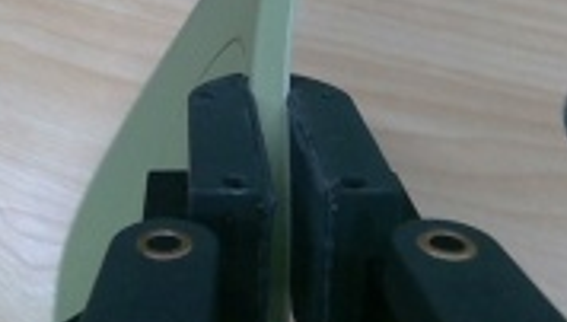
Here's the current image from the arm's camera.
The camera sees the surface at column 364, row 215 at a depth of 8.0 cm.
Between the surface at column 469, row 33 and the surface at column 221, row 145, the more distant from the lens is the surface at column 469, row 33.
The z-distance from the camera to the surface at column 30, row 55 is 27.2 cm.
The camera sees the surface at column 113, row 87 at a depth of 26.2 cm.
